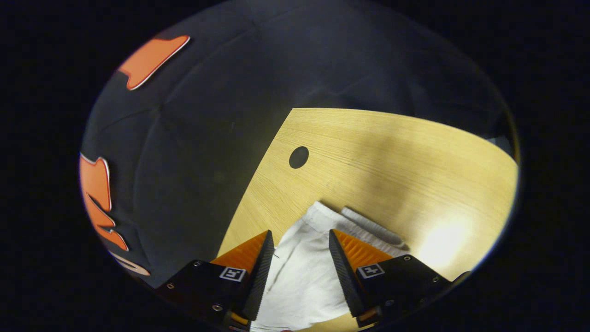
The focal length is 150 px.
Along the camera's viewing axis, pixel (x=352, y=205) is 20.3 cm out.
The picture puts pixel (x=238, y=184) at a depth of 38.7 cm.
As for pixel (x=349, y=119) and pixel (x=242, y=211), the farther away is pixel (x=242, y=211).
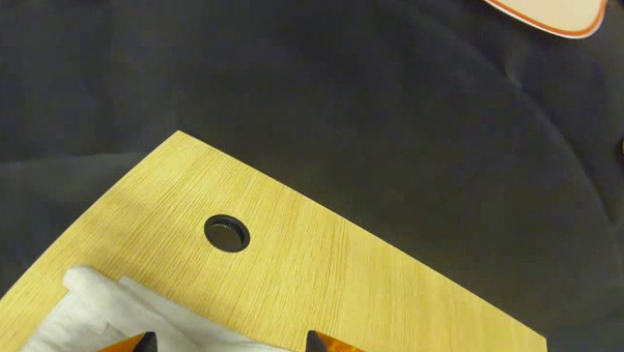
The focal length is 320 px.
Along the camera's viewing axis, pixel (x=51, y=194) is 33.7 cm out.
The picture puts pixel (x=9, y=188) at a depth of 28.0 cm.
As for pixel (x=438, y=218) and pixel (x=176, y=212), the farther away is pixel (x=438, y=218).
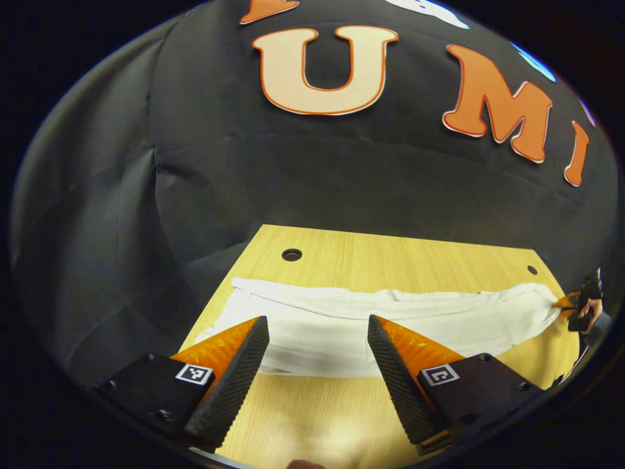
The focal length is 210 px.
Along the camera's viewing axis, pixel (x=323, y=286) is 45.7 cm out.
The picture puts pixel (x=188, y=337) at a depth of 32.2 cm.
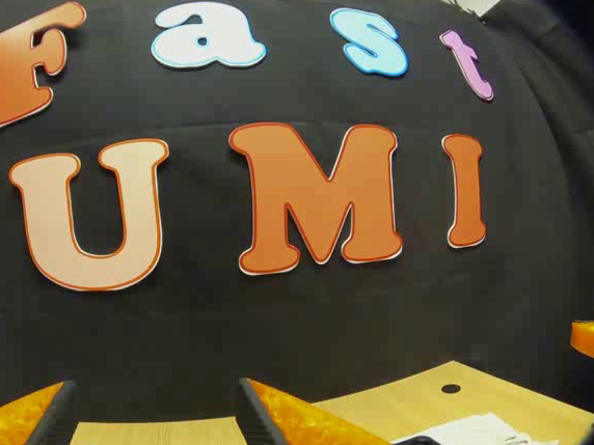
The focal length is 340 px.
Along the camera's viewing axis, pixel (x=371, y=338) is 67.3 cm out.
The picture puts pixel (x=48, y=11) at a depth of 49.6 cm.
